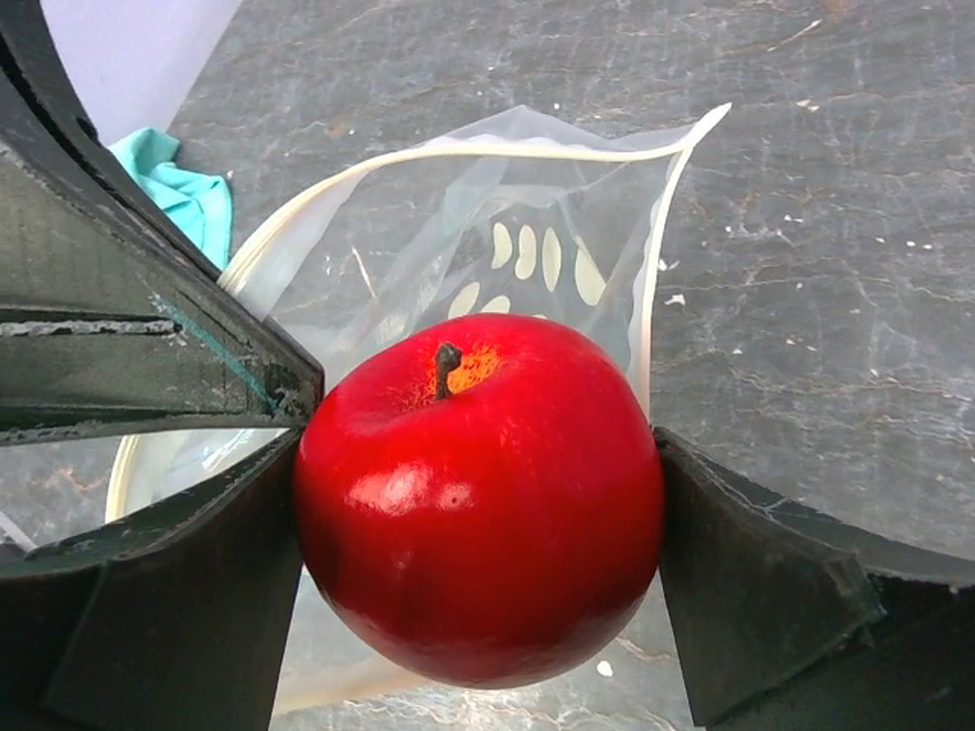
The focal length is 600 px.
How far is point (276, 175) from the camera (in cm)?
54.0
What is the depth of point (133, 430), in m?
0.13
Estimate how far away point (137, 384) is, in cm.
12.8
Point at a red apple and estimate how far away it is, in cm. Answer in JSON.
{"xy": [479, 503], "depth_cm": 9.6}
